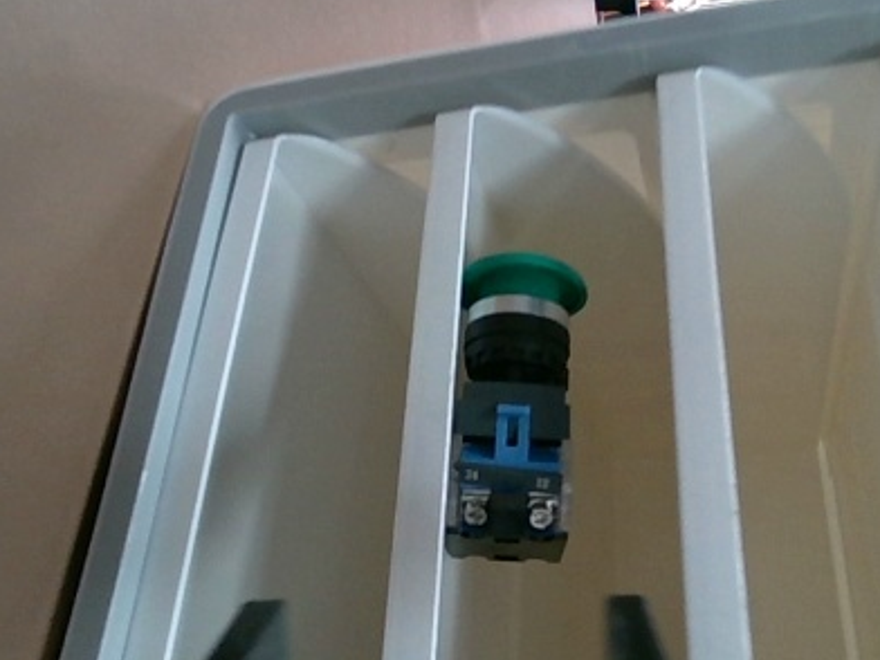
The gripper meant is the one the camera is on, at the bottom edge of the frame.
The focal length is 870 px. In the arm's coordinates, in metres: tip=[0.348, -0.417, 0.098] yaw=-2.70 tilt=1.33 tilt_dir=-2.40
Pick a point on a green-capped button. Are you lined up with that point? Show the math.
Green-capped button: pixel (517, 414)
Going straight down, the gripper lands at: (8, 626)
Gap right in the picture ~ 0.044 m
Gap up in the picture ~ 0.046 m
Picture right, in the arm's axes = (cos(yaw), sin(yaw)) = (cos(-2.70), sin(-2.70)) = (-0.904, -0.427)
Picture up, in the arm's axes = (-sin(yaw), cos(yaw)) = (0.427, -0.904)
Move = gap right * picture right + gap up * picture up = 0.044 * (-0.904, -0.427) + 0.046 * (0.427, -0.904) = (-0.020, -0.060) m
Target = tip + move = (0.348, -0.417) + (-0.020, -0.060) = (0.328, -0.477) m
Distance to move = sqrt((-0.020)**2 + (-0.060)**2) = 0.063 m
Lined up (within 0.02 m)? 0.063 >= 0.02, so no
